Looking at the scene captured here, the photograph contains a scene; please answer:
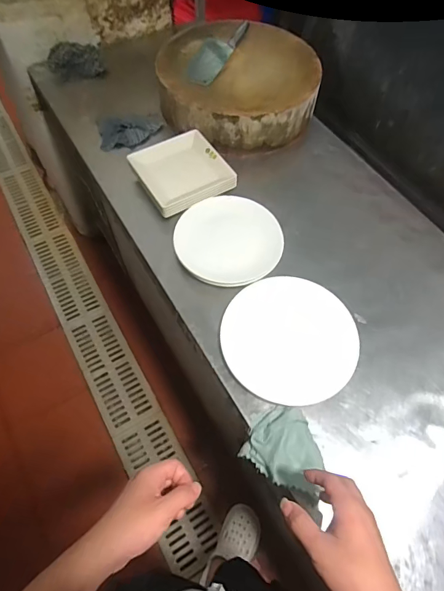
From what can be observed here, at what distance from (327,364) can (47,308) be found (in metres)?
1.40

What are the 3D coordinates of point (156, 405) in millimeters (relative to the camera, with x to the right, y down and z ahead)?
(-253, 426, 1493)

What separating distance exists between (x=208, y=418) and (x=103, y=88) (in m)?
1.15

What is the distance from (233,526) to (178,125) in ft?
4.00

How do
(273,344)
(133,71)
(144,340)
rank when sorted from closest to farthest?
(273,344) → (133,71) → (144,340)

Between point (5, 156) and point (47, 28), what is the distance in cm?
141.2

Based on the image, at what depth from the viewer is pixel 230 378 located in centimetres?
68.5

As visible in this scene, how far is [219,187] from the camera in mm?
872

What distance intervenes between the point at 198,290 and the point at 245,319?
0.385 feet

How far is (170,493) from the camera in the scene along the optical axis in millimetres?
439

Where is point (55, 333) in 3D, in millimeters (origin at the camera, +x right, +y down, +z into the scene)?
(-725, 167, 1679)

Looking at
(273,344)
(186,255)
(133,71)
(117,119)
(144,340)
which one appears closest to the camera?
(273,344)

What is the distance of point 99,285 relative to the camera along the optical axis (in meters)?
1.76

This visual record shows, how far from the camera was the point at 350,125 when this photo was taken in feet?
7.38

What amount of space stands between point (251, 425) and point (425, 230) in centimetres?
59.6

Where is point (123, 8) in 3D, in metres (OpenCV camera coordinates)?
(-0.306, -0.896, 1.206)

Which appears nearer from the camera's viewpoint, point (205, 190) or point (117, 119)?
point (205, 190)

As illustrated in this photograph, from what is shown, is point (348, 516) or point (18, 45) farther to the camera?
point (18, 45)

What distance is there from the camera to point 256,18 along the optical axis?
2.09 m

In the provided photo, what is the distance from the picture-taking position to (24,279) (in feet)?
5.75

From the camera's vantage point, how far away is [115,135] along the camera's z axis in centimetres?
100.1

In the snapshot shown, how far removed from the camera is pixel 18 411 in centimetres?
162.1

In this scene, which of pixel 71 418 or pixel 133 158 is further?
pixel 71 418
